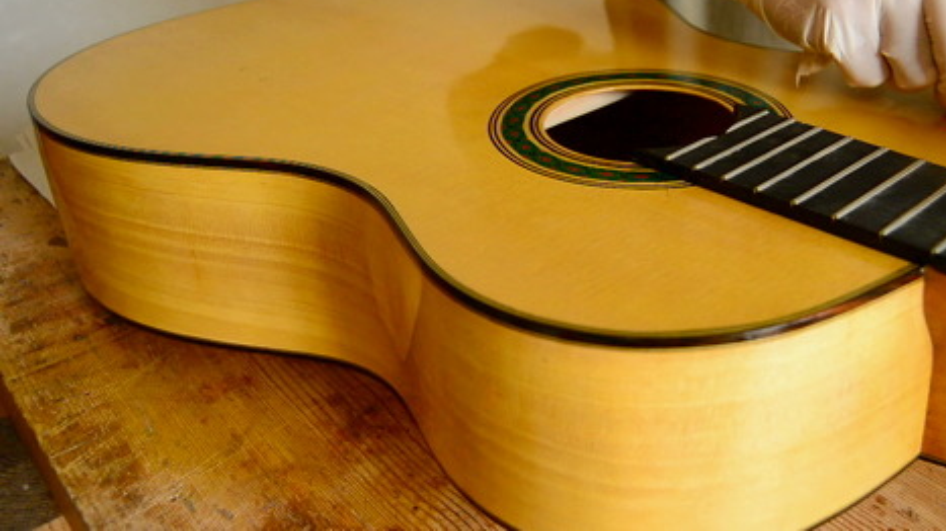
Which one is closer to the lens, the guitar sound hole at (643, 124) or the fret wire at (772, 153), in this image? The fret wire is closer.
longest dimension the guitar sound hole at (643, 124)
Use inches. I'd say 3.5 in.
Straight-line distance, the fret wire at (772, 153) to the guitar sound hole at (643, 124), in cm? Looks like 12.1 cm.
